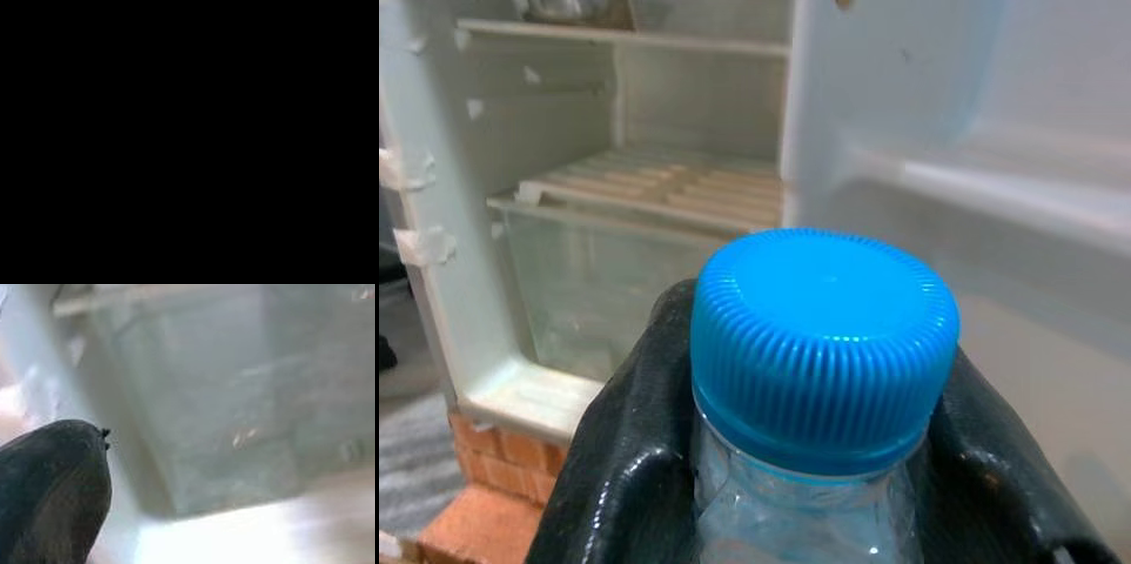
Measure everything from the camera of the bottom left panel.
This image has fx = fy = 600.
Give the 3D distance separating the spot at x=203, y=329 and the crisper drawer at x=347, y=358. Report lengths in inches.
4.4
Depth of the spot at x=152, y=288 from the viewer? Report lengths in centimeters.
41.1
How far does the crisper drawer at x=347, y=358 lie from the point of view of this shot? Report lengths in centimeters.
44.5
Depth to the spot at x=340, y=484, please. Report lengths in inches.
20.4
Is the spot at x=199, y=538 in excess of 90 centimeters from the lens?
No
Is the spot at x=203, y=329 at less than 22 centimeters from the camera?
No
